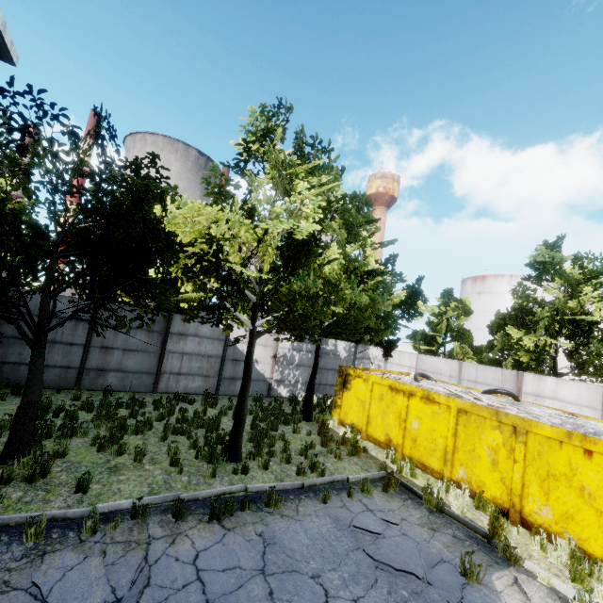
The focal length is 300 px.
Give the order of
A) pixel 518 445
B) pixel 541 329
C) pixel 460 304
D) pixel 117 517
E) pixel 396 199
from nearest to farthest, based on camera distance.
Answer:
pixel 117 517 → pixel 518 445 → pixel 541 329 → pixel 460 304 → pixel 396 199

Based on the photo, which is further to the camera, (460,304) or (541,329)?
(460,304)

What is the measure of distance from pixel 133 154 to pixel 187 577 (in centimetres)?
8746

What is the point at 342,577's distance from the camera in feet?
16.3

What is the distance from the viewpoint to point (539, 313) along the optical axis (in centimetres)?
1537

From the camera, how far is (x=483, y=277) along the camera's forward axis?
46469mm

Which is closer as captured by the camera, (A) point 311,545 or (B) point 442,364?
(A) point 311,545

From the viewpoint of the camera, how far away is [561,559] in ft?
20.4

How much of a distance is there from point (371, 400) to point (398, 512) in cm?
513

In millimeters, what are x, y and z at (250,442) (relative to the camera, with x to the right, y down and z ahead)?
(-1665, 4566, 9773)

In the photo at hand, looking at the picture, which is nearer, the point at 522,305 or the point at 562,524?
the point at 562,524

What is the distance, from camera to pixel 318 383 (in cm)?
1845

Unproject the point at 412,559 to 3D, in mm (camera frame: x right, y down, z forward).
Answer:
(2060, 4794, 5609)

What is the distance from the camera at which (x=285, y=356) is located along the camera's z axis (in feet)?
56.7

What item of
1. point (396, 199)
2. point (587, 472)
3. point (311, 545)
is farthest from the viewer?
point (396, 199)

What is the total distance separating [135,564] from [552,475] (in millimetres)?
8741

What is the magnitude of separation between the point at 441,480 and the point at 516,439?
2.82 metres

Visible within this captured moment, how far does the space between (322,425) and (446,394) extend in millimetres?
4654

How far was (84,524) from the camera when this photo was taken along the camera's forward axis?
5.00 metres

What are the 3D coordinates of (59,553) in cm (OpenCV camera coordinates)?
(-351, 366, 438)

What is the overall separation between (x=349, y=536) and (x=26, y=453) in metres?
6.97

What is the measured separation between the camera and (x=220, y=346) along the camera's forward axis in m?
15.4

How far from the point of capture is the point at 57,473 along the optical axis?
648 cm
